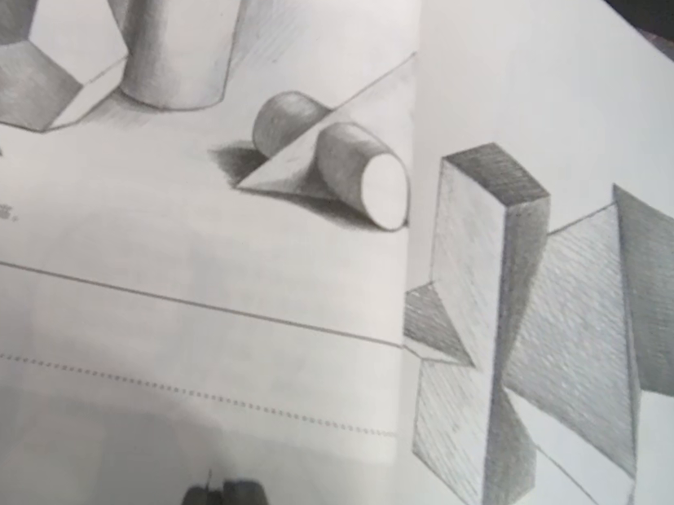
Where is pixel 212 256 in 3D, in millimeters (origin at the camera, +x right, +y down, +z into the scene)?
(-25, 1, 108)

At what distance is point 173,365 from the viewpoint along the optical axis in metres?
0.10

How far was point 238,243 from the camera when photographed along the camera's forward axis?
111 mm

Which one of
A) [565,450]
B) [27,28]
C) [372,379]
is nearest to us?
[27,28]

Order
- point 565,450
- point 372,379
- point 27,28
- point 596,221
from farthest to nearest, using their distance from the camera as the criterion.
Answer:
point 596,221 → point 565,450 → point 372,379 → point 27,28

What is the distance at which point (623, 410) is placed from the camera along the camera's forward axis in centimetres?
17.5

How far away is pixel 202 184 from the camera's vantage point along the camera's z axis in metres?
0.11

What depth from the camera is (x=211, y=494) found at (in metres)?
0.10

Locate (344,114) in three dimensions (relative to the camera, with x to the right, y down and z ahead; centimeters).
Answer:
(0.1, -2.9, 12.3)

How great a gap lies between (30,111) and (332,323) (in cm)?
7.3

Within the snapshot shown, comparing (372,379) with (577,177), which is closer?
(372,379)

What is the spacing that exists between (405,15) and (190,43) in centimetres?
5.3

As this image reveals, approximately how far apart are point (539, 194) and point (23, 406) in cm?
13.7

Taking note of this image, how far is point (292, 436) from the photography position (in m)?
0.11

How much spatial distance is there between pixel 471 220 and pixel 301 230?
1.99 inches

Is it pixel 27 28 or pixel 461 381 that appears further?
pixel 461 381

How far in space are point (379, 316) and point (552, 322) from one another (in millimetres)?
60

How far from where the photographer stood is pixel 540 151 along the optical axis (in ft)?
0.55

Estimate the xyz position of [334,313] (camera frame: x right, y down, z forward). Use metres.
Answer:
(-0.001, 0.012, 0.117)

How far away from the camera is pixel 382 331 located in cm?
12.2

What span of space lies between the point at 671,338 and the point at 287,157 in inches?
5.47

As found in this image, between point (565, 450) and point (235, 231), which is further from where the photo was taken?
point (565, 450)

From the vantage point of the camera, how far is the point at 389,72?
130mm
